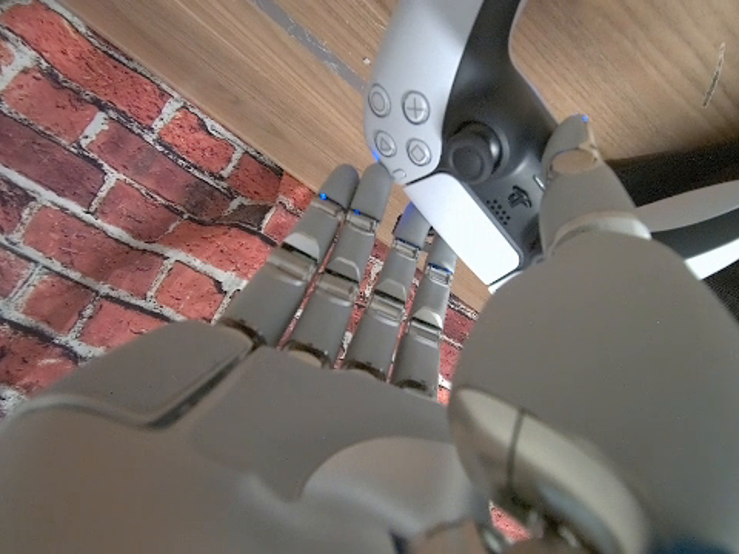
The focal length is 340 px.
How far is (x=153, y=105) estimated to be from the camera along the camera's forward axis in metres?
0.535

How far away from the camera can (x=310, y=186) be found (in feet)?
1.870

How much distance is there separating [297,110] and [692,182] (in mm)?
393

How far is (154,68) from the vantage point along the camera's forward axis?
0.515 m

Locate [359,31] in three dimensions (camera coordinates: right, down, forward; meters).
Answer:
(-0.006, -0.190, 0.295)

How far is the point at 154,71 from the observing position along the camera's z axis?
52.2 centimetres

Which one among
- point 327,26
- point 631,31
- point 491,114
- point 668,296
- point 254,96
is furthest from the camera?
point 254,96

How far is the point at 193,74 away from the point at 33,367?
38.6 cm

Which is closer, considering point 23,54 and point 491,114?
point 491,114

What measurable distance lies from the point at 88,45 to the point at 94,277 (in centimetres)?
29.1

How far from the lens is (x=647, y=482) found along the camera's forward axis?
35 mm

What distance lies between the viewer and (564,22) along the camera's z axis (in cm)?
21.0

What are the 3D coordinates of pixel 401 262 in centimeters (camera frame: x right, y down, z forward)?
(1.4, -0.6, 14.3)

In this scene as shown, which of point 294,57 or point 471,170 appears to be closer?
point 471,170

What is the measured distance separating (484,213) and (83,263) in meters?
0.575

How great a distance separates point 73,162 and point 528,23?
56.6cm

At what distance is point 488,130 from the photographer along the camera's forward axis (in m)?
0.103

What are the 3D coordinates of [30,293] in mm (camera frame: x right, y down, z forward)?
(-427, 20, 486)

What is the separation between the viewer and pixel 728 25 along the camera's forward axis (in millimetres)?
169

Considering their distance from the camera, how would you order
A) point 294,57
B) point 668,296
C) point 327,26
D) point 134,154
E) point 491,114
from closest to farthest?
point 668,296 < point 491,114 < point 327,26 < point 294,57 < point 134,154

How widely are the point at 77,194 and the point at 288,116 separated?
0.994 ft

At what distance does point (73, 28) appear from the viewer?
0.509 m

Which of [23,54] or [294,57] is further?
[23,54]
